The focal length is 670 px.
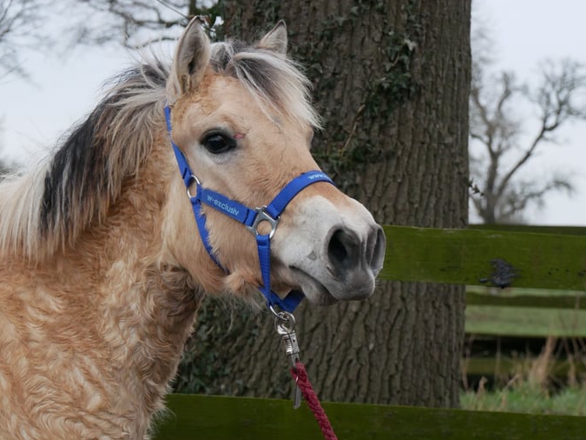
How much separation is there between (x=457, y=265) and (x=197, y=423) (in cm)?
161

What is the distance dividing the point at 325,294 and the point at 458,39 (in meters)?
2.51

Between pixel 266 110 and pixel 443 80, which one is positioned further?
pixel 443 80

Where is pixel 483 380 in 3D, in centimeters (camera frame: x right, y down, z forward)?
(166, 140, 583)

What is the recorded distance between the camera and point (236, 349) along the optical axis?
3.98 m

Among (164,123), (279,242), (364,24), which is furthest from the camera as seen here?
(364,24)

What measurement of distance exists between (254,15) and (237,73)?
1600mm

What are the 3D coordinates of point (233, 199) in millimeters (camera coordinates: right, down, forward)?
(-217, -75, 2440)

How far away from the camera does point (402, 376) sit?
12.7 feet

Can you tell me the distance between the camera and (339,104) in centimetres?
397

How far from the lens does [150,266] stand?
2582 mm

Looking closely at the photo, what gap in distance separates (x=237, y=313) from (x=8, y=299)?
5.61 ft

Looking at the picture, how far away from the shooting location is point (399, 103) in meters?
3.98

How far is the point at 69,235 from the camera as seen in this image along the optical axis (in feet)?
8.57

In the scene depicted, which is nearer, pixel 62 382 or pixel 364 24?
pixel 62 382

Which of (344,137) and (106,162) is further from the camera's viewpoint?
(344,137)

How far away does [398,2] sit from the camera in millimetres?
3967

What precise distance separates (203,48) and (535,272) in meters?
2.00

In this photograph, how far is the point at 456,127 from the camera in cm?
412

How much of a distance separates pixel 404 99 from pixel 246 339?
1714mm

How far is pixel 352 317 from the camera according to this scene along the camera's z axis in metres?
3.88

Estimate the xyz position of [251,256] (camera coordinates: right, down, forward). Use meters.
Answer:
(-0.15, 0.13, 2.42)

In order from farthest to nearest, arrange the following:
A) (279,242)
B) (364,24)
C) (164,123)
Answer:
(364,24), (164,123), (279,242)
